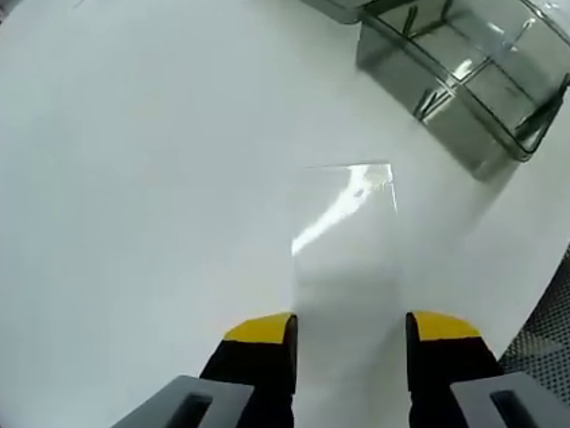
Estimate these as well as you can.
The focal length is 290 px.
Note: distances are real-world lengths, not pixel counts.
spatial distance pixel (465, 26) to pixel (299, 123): 0.174 m
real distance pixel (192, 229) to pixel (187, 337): 0.057 m
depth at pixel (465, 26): 0.163 m
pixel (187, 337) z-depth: 0.135 m
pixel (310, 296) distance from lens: 0.134 m
